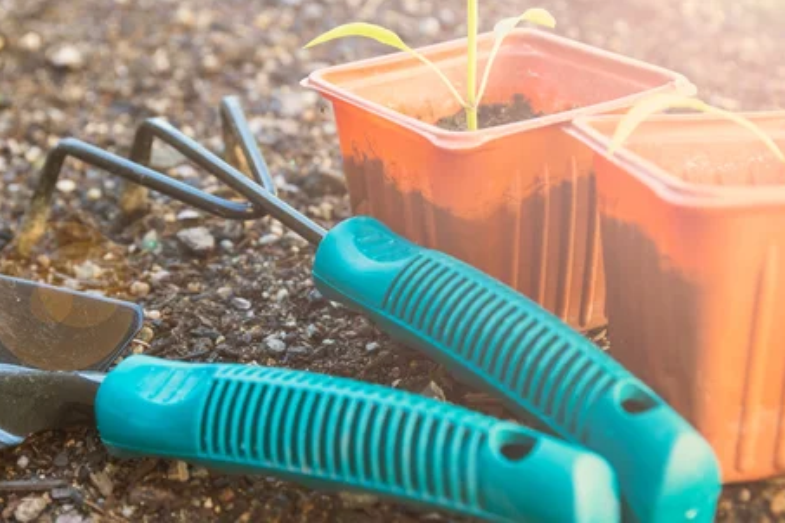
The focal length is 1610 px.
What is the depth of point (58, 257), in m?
0.53
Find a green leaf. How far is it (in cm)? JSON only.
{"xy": [683, 104], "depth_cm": 37.7}
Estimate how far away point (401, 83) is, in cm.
45.8
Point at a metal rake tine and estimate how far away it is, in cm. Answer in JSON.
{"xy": [151, 175], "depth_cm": 47.3}
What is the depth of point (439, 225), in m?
0.43
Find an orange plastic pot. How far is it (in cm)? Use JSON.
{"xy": [491, 168], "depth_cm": 41.6}
